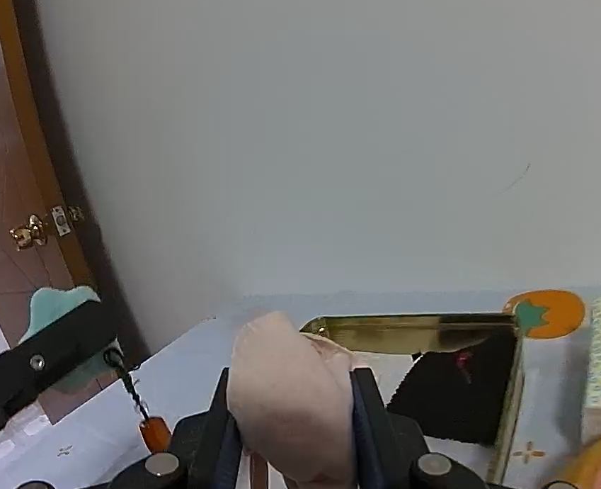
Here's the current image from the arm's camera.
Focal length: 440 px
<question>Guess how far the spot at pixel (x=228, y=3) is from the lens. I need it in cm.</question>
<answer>50.2 cm</answer>
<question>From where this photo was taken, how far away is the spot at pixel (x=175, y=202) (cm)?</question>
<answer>70.5 cm</answer>
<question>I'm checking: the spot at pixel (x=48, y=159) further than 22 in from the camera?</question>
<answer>Yep</answer>
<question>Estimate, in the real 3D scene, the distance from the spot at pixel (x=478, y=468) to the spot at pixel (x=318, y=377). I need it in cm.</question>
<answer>19.7 cm</answer>
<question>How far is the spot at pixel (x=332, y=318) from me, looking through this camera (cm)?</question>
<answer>39.6 cm</answer>
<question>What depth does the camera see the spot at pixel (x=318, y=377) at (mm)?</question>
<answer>96 mm</answer>
